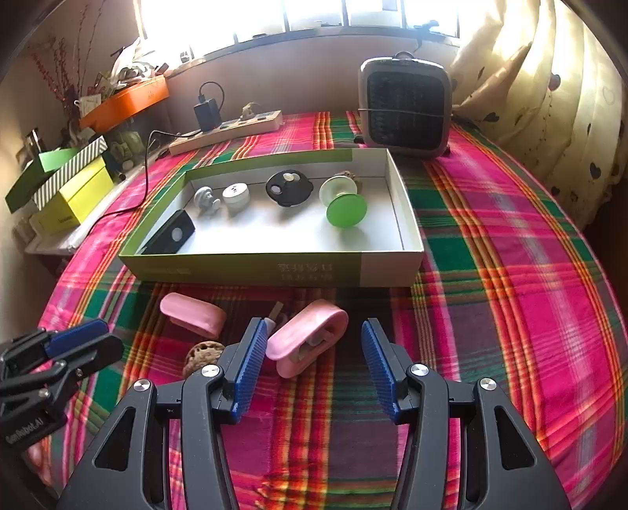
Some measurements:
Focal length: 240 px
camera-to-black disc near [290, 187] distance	22.1 cm.
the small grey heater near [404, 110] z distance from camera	23.2 cm.
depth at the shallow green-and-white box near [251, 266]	15.2 cm.
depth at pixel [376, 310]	15.0 cm.
